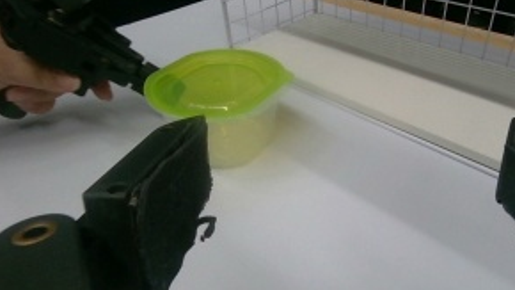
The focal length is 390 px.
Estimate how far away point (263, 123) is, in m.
0.32
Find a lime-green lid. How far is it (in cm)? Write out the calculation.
Position in the image: (215, 84)
Opposite edges: (146, 83), (285, 83)
Size in the image = 285 - 146 = 139 px
Actual size ≈ 11.4 cm
Depth = focal length · actual size / size in the image = 390 · 11.4 / 139 = 32.0 cm
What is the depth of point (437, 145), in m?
0.32
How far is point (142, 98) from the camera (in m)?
0.40
